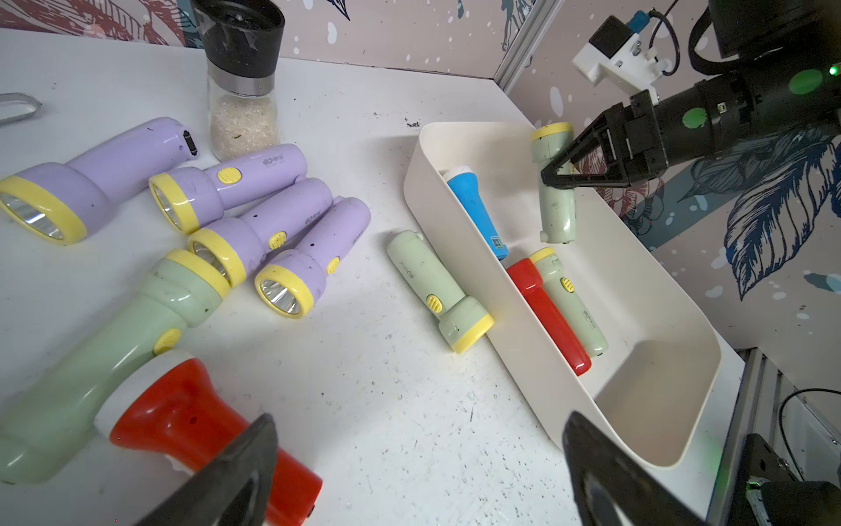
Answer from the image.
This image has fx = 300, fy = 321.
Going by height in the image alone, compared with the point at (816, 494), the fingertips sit higher.
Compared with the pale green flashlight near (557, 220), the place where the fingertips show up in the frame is lower.
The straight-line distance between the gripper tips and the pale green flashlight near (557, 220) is 29.1 centimetres.
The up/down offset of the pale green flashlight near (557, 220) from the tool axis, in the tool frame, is 2.5 centimetres down.
